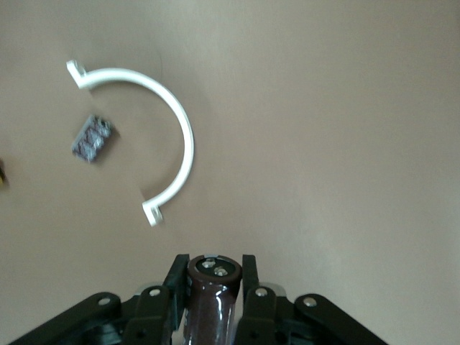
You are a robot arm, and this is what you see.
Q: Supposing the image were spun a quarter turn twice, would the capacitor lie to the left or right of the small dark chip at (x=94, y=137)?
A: Left.
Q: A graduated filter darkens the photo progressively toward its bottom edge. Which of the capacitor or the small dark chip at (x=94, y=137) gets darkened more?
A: The capacitor.
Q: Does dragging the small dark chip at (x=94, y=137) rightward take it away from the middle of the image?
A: No.
